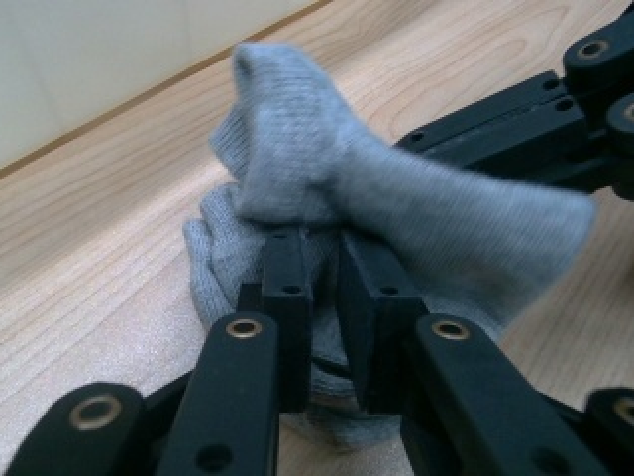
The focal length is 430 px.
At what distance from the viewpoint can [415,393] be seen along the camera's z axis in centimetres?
6.9

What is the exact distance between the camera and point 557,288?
13.4 cm

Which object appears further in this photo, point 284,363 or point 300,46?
point 300,46

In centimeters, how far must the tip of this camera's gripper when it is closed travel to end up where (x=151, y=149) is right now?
7.9

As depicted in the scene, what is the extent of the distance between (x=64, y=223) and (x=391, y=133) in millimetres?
119

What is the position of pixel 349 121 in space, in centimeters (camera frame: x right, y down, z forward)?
(0.6, -2.3, 8.7)

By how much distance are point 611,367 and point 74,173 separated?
171 mm

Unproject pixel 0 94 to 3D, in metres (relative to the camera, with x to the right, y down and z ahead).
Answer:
(-0.092, -0.042, 0.117)

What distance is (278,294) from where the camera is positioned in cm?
7.2

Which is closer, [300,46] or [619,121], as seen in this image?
[619,121]

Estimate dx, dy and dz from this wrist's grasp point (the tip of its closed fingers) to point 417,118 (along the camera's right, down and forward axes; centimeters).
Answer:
(4.0, -5.5, 6.0)

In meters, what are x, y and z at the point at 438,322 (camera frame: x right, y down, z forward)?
(0.019, 0.013, 0.069)

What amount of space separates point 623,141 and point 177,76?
0.500 ft

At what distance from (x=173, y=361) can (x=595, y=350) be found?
0.11 meters

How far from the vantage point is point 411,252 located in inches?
3.35

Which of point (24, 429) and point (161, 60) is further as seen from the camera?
point (161, 60)

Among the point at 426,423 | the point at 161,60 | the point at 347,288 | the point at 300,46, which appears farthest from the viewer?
the point at 300,46

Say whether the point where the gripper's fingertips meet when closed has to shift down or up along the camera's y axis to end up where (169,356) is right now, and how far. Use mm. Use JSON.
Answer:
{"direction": "down", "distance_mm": 23}

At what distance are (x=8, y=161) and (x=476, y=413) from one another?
0.494ft

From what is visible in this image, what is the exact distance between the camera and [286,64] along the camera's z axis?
86 mm

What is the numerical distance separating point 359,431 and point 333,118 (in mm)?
64

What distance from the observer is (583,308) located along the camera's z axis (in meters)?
0.13

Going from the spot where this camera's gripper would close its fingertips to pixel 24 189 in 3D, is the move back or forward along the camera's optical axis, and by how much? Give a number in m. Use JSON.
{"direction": "forward", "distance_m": 0.018}

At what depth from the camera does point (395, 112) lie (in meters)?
0.17

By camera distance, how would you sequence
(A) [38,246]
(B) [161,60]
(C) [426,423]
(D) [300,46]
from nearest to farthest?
1. (C) [426,423]
2. (A) [38,246]
3. (B) [161,60]
4. (D) [300,46]

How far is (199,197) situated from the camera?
13.9 centimetres

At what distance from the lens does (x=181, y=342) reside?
0.11m
